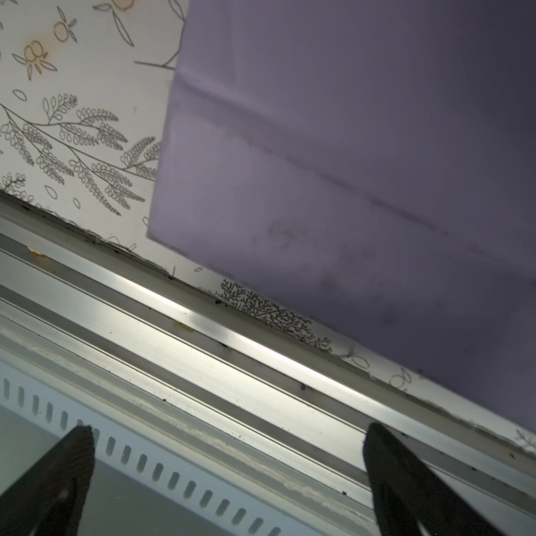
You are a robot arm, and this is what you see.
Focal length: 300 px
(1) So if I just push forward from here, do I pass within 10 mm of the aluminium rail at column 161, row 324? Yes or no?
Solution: no
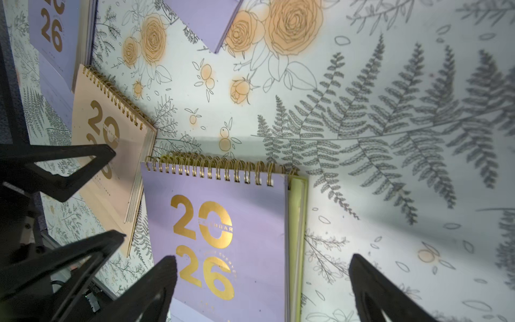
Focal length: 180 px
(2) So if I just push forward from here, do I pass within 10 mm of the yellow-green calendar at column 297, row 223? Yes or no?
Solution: no
